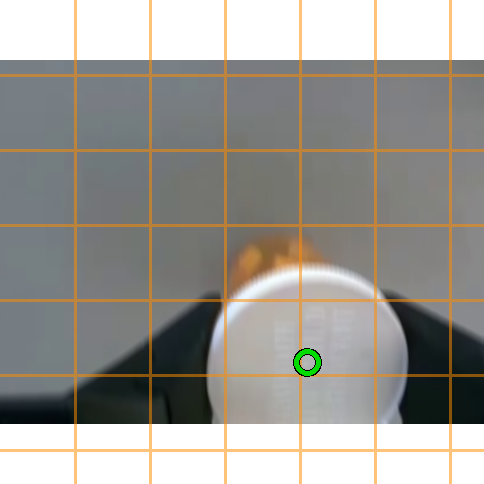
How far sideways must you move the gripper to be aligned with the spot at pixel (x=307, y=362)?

That's 3 mm left.

